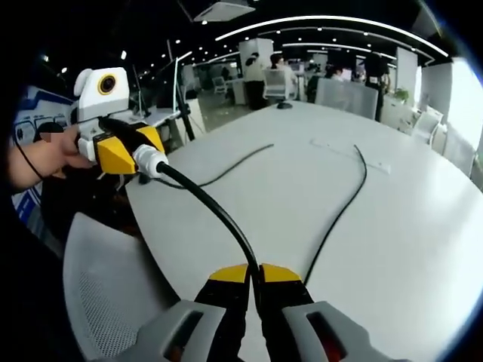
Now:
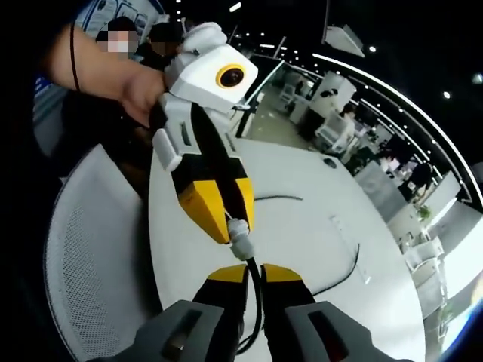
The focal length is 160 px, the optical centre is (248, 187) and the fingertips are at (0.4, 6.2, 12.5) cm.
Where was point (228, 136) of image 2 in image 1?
[131, 118]
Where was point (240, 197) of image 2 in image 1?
[143, 137]
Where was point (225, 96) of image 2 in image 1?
[112, 98]
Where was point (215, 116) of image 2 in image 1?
[117, 115]
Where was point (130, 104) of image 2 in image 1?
[69, 156]
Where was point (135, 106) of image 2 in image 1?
[71, 154]
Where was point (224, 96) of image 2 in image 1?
[111, 98]
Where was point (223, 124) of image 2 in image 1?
[124, 115]
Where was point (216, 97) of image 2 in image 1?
[107, 103]
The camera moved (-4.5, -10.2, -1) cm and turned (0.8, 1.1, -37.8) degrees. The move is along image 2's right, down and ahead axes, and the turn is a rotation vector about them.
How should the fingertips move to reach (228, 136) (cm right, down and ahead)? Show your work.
Match in image 1: (131, 118)
Lens distortion: too large to triangulate
Depth ≈ 15.9 cm
Right of the camera ≈ -2.1 cm
Down from the camera ≈ -5.3 cm
From the fingertips = (right, down, depth) − fingertips = (-2.1, -5.3, 15.9) − (0.4, 6.2, 12.5) = (-2.5, -11.5, 3.4) cm
Between the fingers? no
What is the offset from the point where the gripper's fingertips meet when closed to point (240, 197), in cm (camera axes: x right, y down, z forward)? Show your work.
Match in image 1: (143, 137)
Lens distortion: too large to triangulate
Depth ≈ 13.4 cm
Right of the camera = (x − centre x) × depth ÷ focal length = (240 − 248) × 13.4 ÷ 160 = -0.7 cm
Down from the camera = (y − centre y) × depth ÷ focal length = (197 − 187) × 13.4 ÷ 160 = 0.8 cm
From the fingertips = (right, down, depth) − fingertips = (-0.7, 0.8, 13.4) − (0.4, 6.2, 12.5) = (-1.1, -5.4, 0.9) cm
Between the fingers? no
